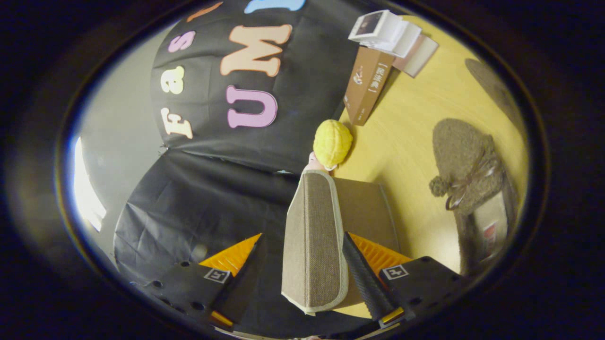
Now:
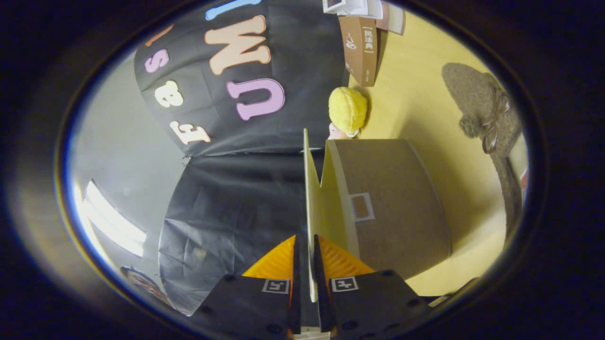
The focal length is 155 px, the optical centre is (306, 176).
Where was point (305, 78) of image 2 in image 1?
[301, 102]
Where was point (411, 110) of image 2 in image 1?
[391, 158]
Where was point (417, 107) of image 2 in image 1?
[397, 156]
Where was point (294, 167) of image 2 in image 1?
[264, 186]
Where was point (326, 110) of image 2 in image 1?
[311, 139]
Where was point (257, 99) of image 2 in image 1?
[250, 110]
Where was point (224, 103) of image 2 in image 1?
[218, 105]
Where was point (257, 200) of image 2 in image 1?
[221, 209]
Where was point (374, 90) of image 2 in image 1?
[362, 130]
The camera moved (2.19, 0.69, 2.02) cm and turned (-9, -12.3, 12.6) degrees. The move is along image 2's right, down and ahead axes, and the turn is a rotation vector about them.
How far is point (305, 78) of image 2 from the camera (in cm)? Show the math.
Match in image 1: (301, 102)
Lens distortion: too large to triangulate
Depth ≈ 64.7 cm
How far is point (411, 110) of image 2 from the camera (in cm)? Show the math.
Match in image 1: (391, 158)
Lens distortion: too large to triangulate
Depth ≈ 23.2 cm
